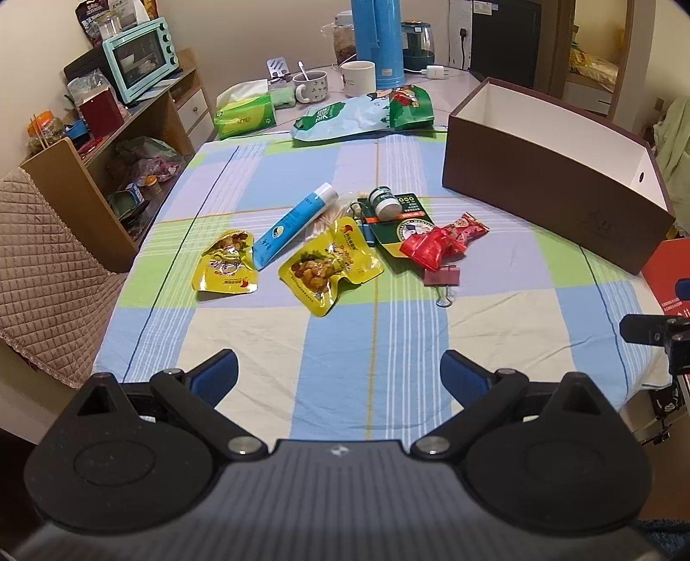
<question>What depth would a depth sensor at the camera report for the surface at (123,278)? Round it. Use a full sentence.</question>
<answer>Seen from the camera, the surface at (123,278) lies at a depth of 35 inches.</answer>
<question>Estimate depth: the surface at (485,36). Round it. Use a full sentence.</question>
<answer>The z-distance from the camera to the surface at (485,36) is 33 inches.</answer>
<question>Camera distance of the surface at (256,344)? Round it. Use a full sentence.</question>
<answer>The depth of the surface at (256,344) is 13 inches.</answer>
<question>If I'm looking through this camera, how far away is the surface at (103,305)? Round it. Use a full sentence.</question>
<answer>Measured from the camera, the surface at (103,305) is 32 inches away.</answer>
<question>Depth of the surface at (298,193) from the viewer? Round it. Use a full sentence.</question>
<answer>The photo places the surface at (298,193) at a depth of 19 inches.</answer>
